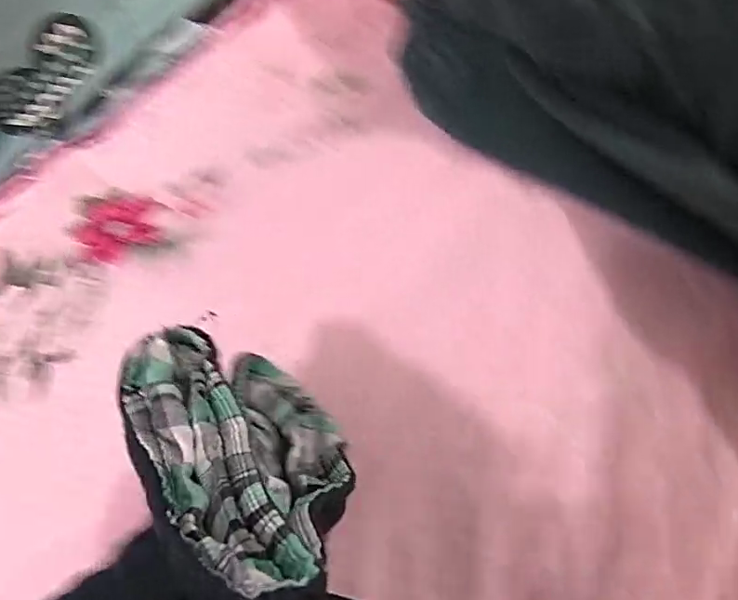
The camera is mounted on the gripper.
How far does point (216,432) sit from point (240,212) (cm)? 25.9
Okay, point (392,20) versus point (567,160): which one's closer to the camera? point (567,160)
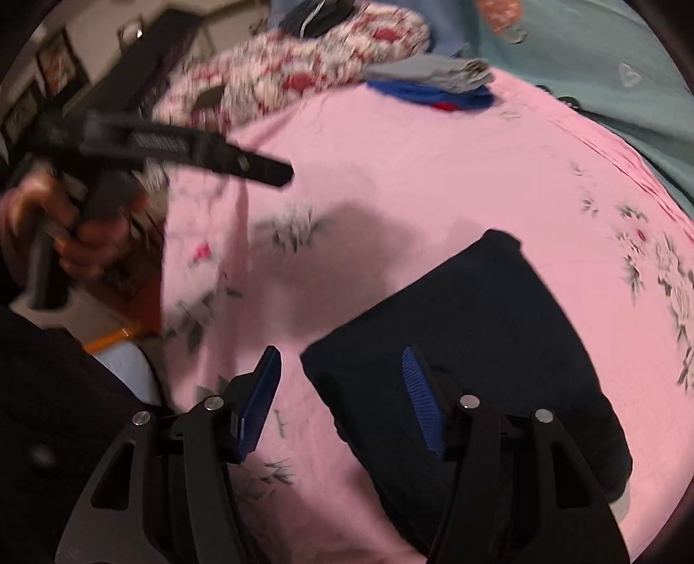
How far does point (332,82) sit from point (357,235) (cm)? 48.7
Okay, point (447,100) versus point (357,235): which one's closer to the camera? point (357,235)
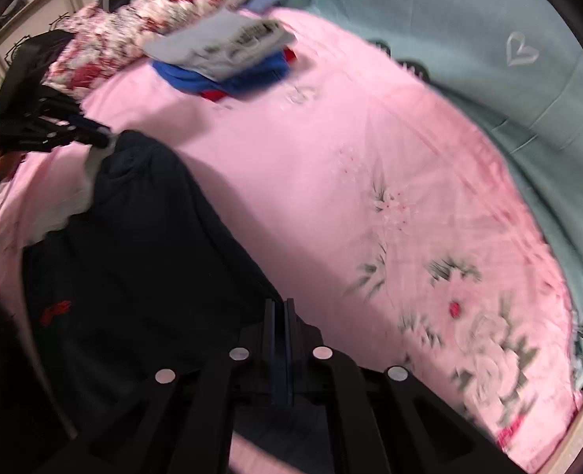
How far does point (467,327) sit from point (276,286) (cm)? 20.1
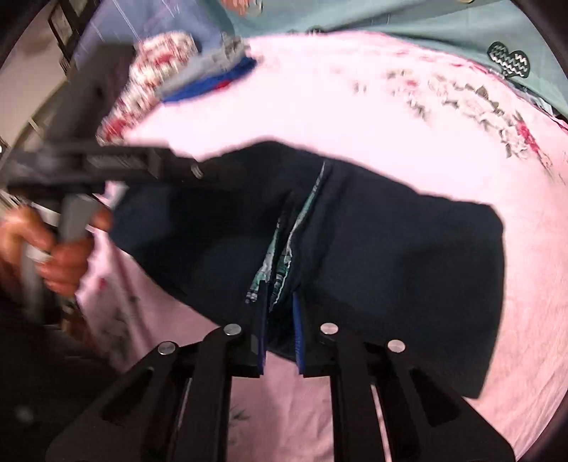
How far does point (424,186) sit from point (340,184) (cm)? 10.9
